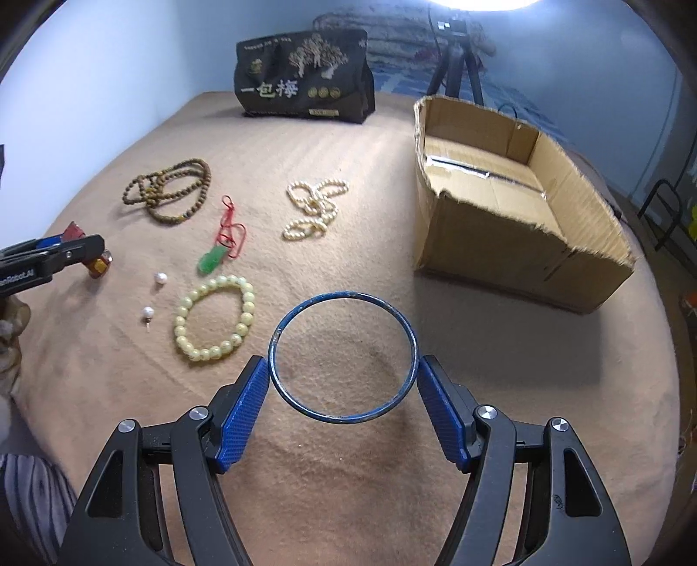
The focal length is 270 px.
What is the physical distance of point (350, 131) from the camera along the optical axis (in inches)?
12.27

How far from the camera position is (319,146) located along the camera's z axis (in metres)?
0.284

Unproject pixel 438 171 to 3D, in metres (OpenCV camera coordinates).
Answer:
(0.097, -0.120, 0.242)

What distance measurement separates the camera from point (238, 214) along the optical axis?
0.702 feet

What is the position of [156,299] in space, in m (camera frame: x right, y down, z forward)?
(-0.142, 0.008, 0.168)

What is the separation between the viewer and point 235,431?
2.83 inches

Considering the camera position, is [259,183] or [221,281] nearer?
[221,281]

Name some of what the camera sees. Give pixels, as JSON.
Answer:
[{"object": "blue bangle", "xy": [342, 357]}]

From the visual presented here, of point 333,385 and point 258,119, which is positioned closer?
point 333,385

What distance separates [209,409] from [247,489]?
2.72 inches

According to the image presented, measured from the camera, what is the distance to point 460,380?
0.134m

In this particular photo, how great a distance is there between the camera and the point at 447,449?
0.071 m

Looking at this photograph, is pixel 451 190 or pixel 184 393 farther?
pixel 451 190

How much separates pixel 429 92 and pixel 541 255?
37.0 cm

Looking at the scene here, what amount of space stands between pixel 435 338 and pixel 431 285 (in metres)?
0.037

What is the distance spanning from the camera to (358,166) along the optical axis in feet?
0.830

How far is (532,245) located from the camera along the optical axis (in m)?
0.115

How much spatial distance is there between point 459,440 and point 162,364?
16.9 centimetres
